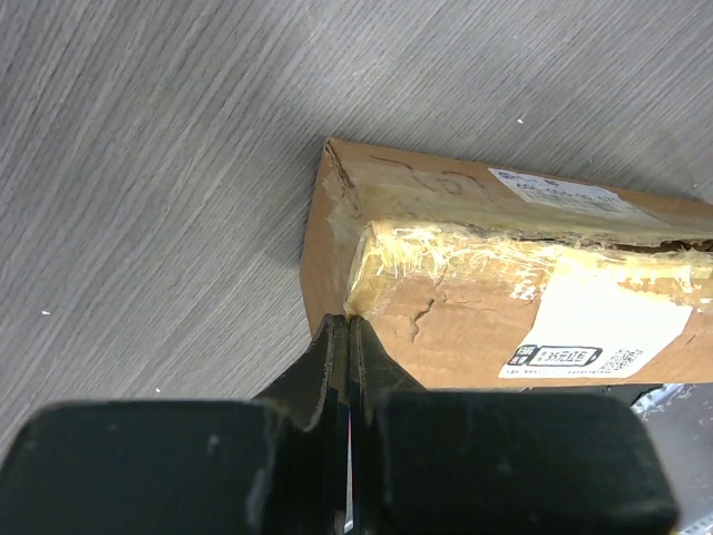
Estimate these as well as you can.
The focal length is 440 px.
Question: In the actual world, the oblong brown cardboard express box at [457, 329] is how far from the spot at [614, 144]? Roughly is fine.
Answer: 14 cm

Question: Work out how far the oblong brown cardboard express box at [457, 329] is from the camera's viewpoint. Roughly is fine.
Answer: 16 cm

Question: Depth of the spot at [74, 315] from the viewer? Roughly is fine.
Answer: 21 cm

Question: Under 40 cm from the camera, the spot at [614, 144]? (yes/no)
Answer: yes

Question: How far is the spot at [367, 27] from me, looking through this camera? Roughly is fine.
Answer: 17 cm

